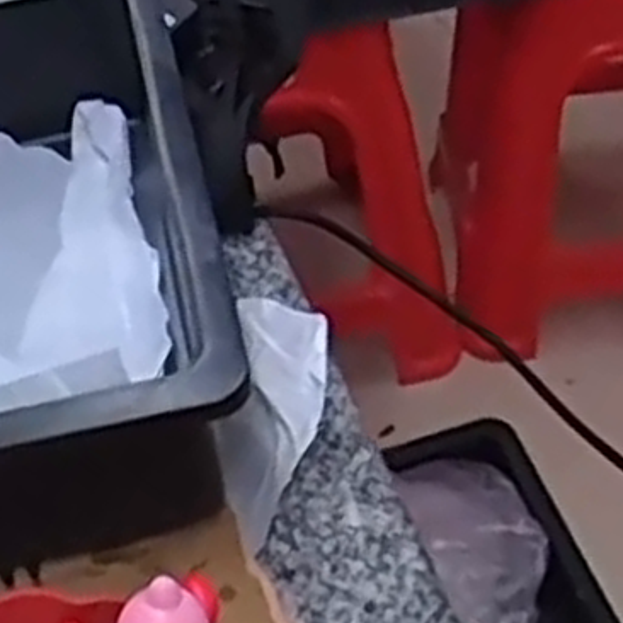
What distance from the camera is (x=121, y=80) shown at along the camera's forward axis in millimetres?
665

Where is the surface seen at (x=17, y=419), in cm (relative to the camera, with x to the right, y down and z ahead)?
(-10.2, 3.7, 43.5)

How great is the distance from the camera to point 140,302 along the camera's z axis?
57.8cm

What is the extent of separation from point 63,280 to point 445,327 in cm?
103.8

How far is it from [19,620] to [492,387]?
3.930 feet

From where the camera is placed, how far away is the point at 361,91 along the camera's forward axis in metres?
1.266

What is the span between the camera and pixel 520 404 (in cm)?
158.7

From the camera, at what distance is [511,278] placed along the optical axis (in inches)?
64.19

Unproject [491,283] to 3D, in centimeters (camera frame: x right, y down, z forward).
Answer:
(23.5, -3.8, 163.9)

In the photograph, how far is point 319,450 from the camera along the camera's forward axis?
0.541 meters

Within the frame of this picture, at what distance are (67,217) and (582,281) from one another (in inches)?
41.93

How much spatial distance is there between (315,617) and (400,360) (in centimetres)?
110.8

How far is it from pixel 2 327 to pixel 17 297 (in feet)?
0.076

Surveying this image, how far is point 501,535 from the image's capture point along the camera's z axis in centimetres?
117.8

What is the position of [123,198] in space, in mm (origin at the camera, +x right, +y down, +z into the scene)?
(-97, -59, 640)

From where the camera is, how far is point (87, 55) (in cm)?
65.8

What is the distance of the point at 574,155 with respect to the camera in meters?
1.801
